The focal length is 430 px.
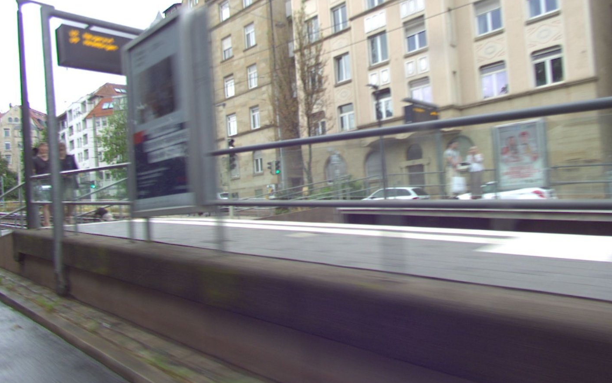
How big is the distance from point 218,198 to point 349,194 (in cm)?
160

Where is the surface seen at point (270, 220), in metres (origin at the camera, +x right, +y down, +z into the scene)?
(-0.49, 0.38, 6.06)

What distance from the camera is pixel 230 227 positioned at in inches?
211

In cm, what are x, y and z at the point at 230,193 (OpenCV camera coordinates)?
(-62, 2, 360)

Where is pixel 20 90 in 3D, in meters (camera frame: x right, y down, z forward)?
(-4.98, -1.71, 7.93)

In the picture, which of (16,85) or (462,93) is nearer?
(16,85)

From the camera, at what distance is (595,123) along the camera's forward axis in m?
18.4

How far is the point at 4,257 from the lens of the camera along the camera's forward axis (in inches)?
345

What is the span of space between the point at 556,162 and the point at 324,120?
11.0 meters

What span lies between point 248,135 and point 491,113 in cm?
2107

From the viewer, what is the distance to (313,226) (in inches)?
193

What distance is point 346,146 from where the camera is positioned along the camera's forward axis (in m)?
2.76

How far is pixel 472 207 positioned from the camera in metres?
10.9

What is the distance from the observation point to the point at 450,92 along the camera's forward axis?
22284mm

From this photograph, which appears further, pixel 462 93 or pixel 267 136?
pixel 462 93

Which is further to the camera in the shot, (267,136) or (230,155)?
(230,155)

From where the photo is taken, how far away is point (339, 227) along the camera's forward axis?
4.65 meters

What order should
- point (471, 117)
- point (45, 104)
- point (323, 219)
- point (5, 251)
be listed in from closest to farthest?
point (323, 219) → point (45, 104) → point (5, 251) → point (471, 117)

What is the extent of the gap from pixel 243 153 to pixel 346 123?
1.03 meters

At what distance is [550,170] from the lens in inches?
456

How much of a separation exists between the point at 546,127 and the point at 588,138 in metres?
9.16

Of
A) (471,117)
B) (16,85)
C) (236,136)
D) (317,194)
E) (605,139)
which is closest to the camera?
(317,194)

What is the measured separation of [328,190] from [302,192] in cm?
24
